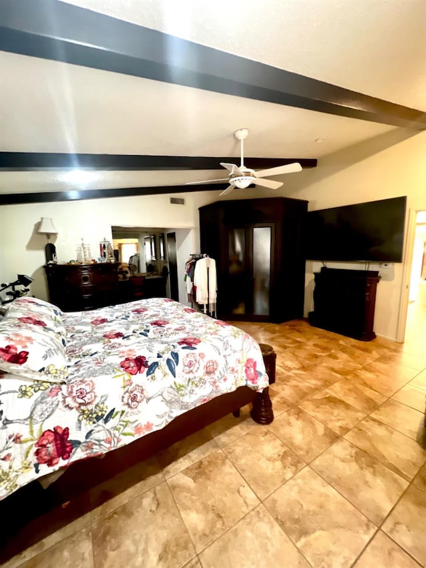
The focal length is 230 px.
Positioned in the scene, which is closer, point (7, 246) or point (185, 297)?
point (7, 246)

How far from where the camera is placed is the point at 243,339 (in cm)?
181

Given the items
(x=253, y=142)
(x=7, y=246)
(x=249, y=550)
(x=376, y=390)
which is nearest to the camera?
(x=249, y=550)

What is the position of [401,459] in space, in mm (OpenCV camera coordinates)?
(1334, 1242, 1613)

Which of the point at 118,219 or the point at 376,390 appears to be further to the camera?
the point at 118,219

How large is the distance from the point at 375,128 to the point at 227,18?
2926 mm

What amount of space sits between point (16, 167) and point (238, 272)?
3.58 metres

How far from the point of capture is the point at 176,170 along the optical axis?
329 cm

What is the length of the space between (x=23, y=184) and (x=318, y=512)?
14.6ft

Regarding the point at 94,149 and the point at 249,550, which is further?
the point at 94,149

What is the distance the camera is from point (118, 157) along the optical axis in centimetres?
267

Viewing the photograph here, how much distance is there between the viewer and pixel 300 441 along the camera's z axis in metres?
1.78

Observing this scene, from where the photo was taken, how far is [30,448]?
1.05 meters

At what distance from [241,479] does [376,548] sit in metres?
0.72

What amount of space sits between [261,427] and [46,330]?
184 cm

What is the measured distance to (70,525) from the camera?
1.27 m

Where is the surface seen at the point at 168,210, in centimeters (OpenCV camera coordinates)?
(-95, -157, 488)

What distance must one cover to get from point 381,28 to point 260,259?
10.8 ft

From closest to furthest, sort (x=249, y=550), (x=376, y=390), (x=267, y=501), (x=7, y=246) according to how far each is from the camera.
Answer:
(x=249, y=550)
(x=267, y=501)
(x=376, y=390)
(x=7, y=246)

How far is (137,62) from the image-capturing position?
4.17ft

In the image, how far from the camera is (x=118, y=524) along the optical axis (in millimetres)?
1271

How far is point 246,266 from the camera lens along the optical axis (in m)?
4.58

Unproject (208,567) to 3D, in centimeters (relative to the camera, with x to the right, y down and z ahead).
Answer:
(-2, 135, 108)
